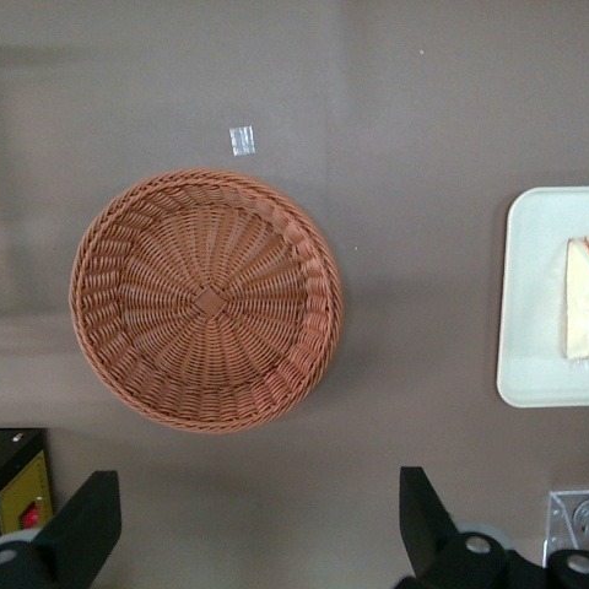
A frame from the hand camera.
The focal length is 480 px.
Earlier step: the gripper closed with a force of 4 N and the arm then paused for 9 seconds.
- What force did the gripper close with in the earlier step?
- The gripper closed with a force of 4 N.
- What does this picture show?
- A view from above of a round, empty wicker basket on a grey surface, with a pale tray holding a whitish wedge-shaped item at the right and black gripper parts along the bottom edge.
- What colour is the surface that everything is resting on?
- The surface is grey.
- am I lined up on the reddish-brown wicker basket near (206, 298) to within 4 cm
(yes/no)
- No
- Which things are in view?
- Wicker basket, pale tray, whitish wedge-shaped item, small shiny sticker, black-and-yellow box with a red part, clear plastic piece, black gripper parts
